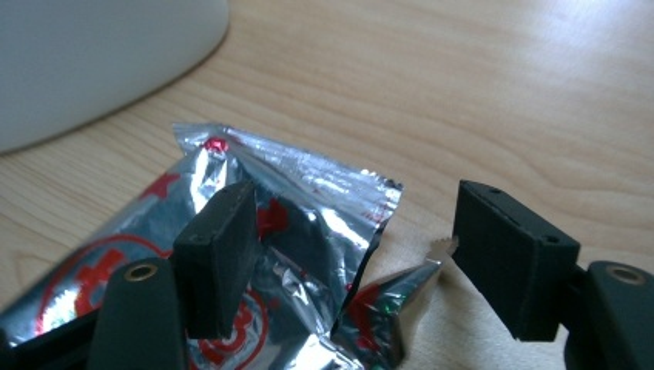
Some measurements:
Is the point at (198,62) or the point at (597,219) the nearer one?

the point at (597,219)

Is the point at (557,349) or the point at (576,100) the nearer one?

the point at (557,349)

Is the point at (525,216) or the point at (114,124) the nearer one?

the point at (525,216)

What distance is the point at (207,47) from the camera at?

186 millimeters

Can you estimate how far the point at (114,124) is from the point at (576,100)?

217 millimeters

